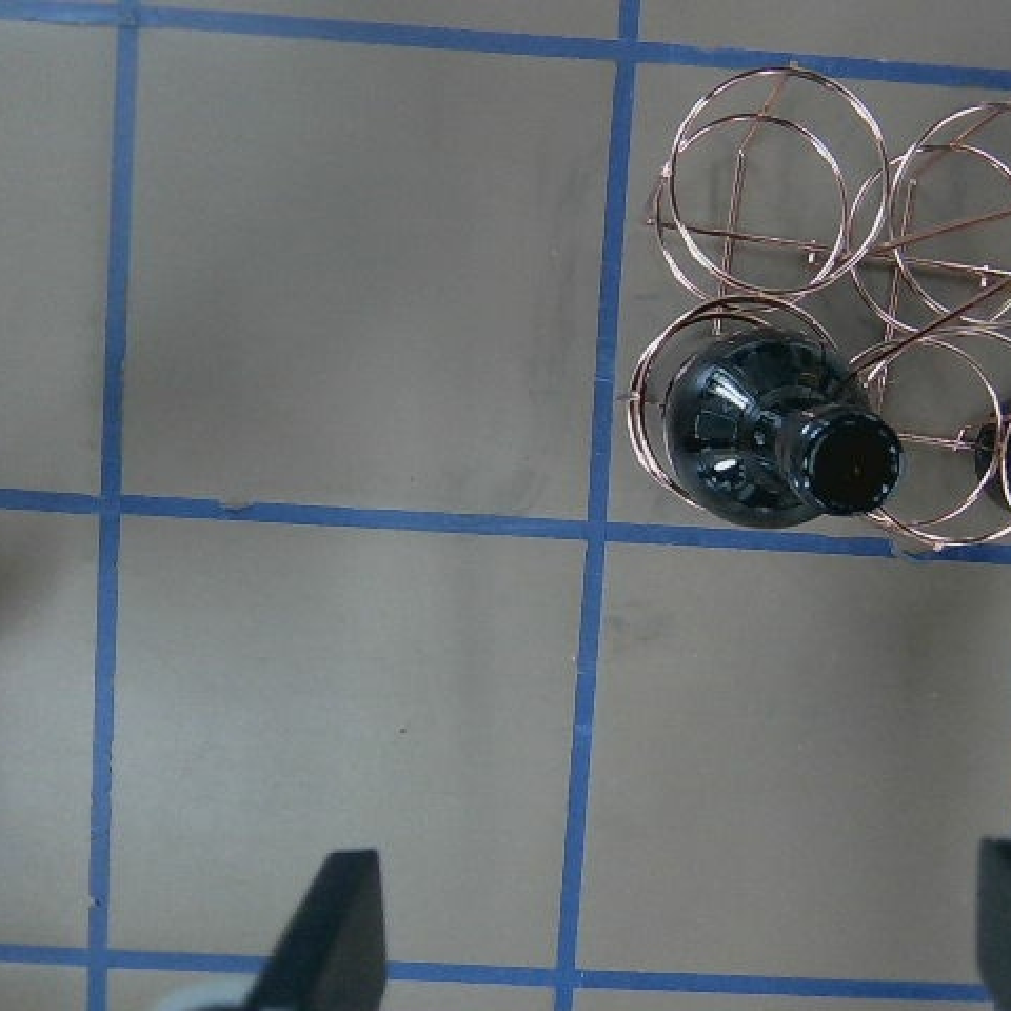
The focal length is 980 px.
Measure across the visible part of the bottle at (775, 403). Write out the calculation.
Real size ≈ 6.9 cm
Edge pixels: (761, 326), (798, 523)
Size in the image = √((798 - 761)² + (523 - 326)²) = 200 px
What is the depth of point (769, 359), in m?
0.331
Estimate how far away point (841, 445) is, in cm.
23.9
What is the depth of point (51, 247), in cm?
47.3
